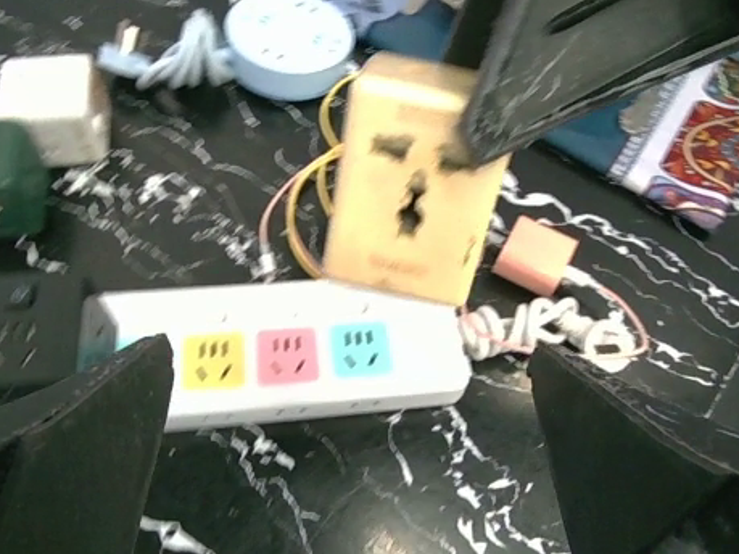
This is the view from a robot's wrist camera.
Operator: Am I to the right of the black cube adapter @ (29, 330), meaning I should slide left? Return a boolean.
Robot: True
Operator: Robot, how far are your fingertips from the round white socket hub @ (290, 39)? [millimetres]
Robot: 402 millimetres
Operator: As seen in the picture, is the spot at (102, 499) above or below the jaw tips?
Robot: Below
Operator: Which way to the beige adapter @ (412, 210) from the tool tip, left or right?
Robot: Right
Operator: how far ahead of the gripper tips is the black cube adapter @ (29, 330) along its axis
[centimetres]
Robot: 8.9 centimetres
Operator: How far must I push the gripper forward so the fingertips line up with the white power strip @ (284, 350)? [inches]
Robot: 4.8 inches
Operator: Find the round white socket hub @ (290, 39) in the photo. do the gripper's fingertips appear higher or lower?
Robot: Lower
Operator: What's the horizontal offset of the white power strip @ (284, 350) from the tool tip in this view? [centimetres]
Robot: 4.4 centimetres to the left
